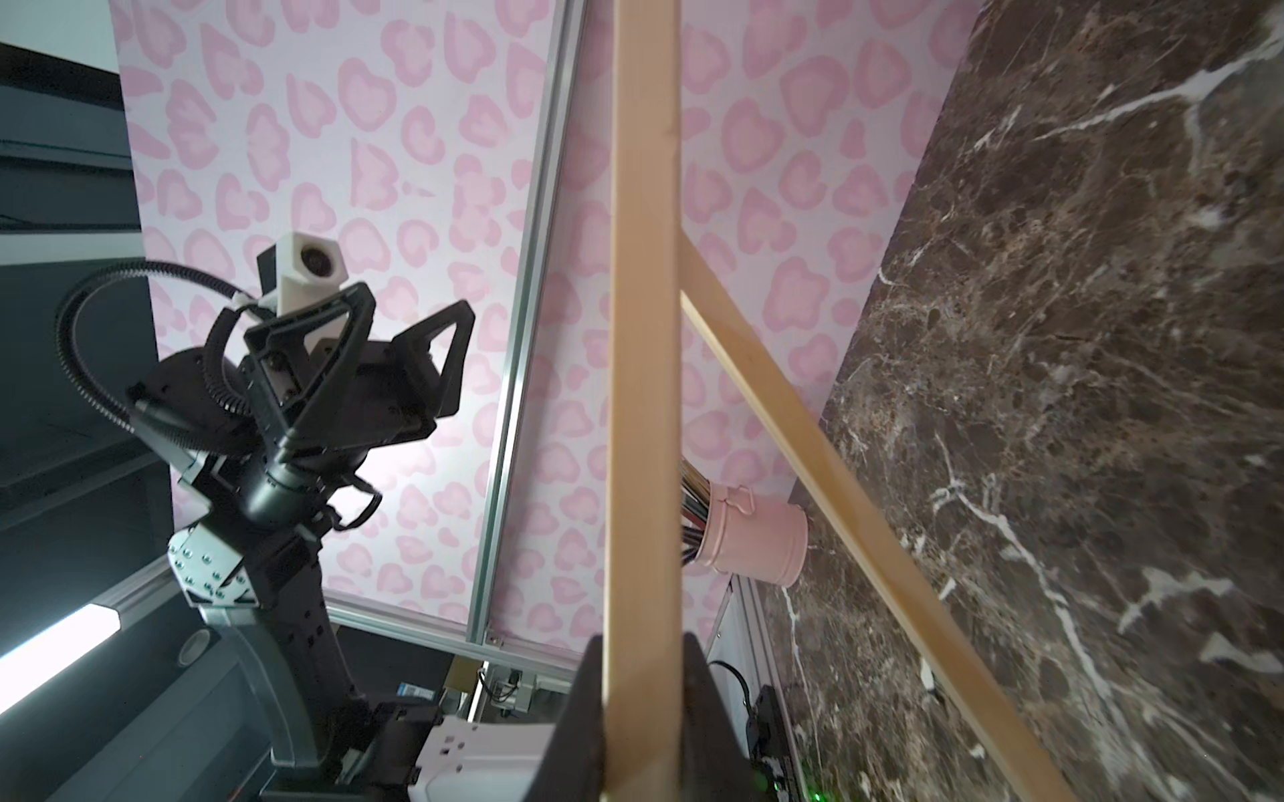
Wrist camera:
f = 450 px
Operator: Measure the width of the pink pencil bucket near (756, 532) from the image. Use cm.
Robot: 11.2 cm
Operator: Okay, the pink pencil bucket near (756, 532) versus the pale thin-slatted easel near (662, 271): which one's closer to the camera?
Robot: the pale thin-slatted easel
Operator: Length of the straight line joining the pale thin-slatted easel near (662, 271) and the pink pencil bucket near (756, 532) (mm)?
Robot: 458 mm
